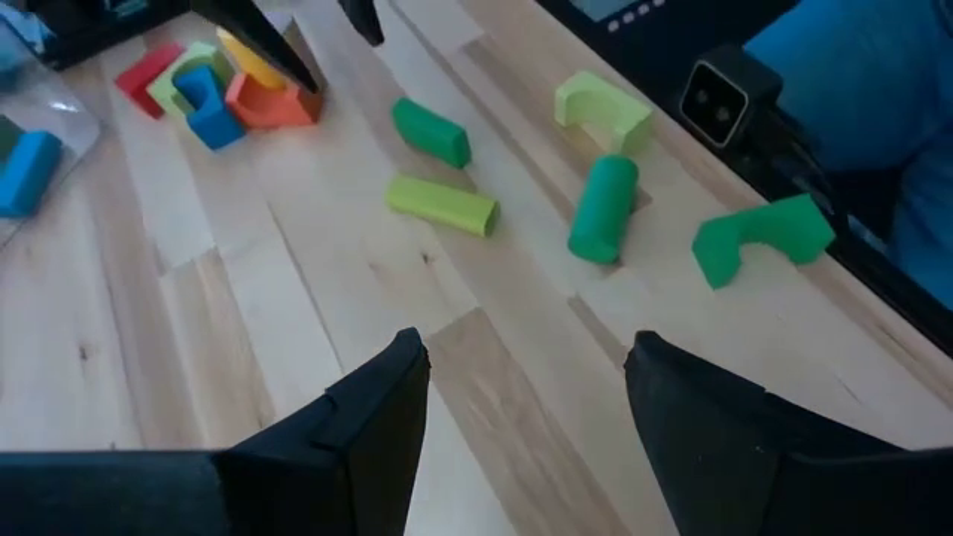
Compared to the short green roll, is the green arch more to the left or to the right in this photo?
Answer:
right
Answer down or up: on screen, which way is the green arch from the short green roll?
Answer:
down
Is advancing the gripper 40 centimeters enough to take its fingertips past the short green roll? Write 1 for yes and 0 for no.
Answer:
1
